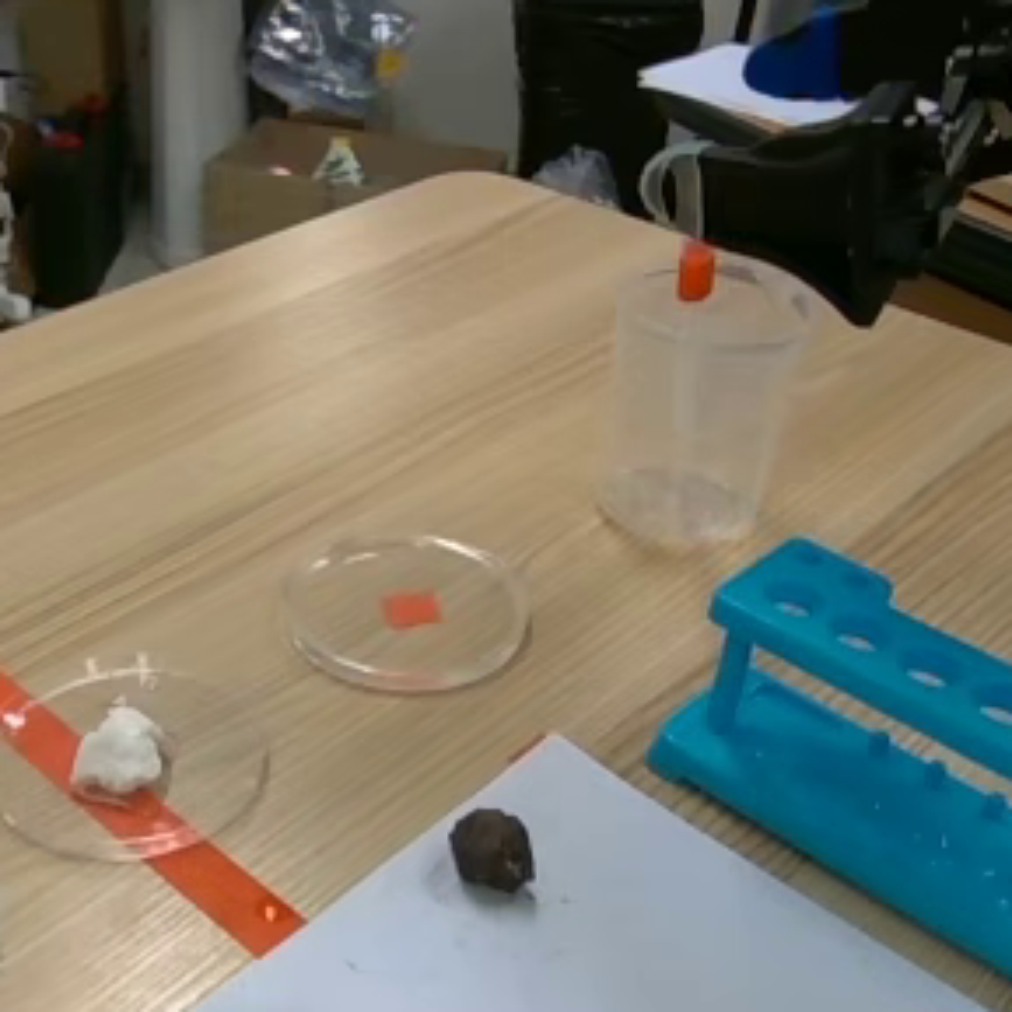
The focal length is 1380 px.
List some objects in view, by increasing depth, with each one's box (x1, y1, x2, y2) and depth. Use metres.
1. dark brown rock: [448, 809, 536, 893]; 0.407 m
2. white crumpled lump: [70, 700, 165, 798]; 0.442 m
3. red plastic object: [676, 242, 718, 301]; 0.466 m
4. clear plastic beaker: [599, 245, 816, 546]; 0.500 m
5. clear petri dish: [284, 536, 529, 693]; 0.522 m
6. red plastic object: [382, 592, 445, 630]; 0.524 m
7. cardboard box: [203, 119, 504, 252]; 2.292 m

